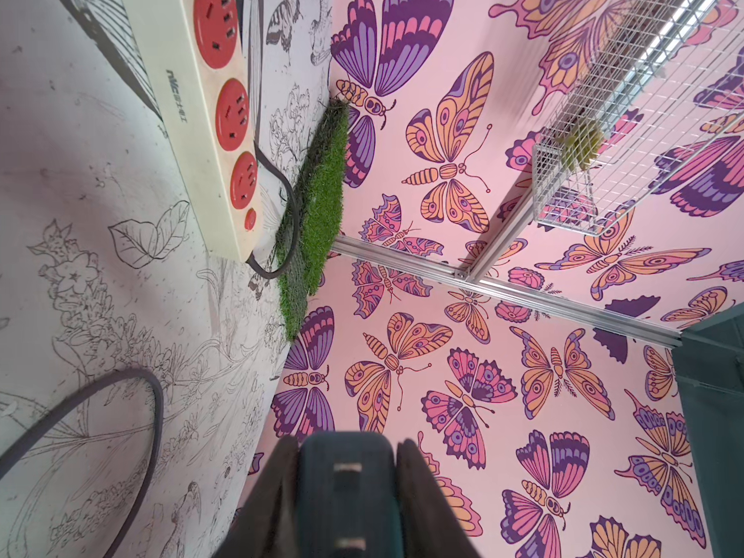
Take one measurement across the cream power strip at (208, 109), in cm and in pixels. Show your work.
True span ≈ 4.8 cm
Opposite edges: (165, 124), (248, 97)
Apparent span = √((248 − 165)² + (124 − 97)²) = 87 px
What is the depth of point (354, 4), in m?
0.461
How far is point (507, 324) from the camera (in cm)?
85.5
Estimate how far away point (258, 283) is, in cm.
41.1
